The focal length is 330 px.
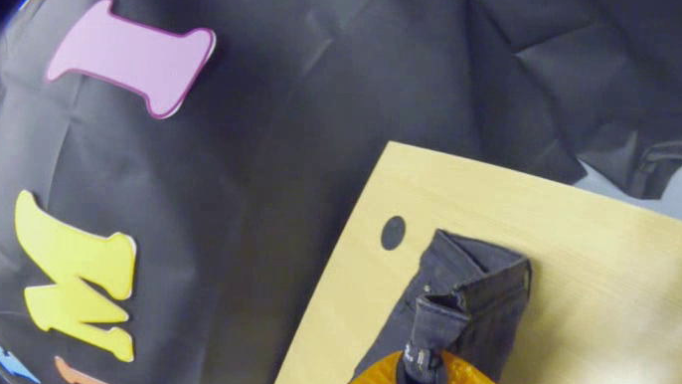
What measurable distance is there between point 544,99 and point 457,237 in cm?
66.8

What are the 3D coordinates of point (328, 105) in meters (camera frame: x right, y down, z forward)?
(-0.028, -0.179, 0.569)

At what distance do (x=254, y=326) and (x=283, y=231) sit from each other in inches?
9.25

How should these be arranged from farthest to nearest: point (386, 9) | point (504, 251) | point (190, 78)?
point (386, 9)
point (190, 78)
point (504, 251)

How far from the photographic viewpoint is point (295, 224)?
0.583 m

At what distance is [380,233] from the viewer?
0.511 m

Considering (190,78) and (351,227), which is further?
(351,227)

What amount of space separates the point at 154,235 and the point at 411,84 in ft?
1.845

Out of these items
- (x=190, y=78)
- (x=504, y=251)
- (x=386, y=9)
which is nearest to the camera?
(x=504, y=251)

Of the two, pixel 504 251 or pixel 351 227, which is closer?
pixel 504 251

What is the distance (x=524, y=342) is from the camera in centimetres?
22.7

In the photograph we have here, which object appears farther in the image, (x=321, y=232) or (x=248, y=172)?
(x=321, y=232)

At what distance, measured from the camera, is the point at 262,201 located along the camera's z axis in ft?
1.774

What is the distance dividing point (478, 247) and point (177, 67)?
0.528m

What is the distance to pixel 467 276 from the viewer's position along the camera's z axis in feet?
0.983

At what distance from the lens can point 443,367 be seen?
10.9 cm

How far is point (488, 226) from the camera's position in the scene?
328 mm

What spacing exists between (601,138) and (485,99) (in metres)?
0.457

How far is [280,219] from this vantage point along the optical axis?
565 millimetres

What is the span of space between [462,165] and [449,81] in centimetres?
29.5

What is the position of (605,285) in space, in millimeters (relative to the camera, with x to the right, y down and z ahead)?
(215, 86, 184)

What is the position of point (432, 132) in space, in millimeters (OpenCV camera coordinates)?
(188, -144, 637)

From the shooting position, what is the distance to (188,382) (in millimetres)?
536
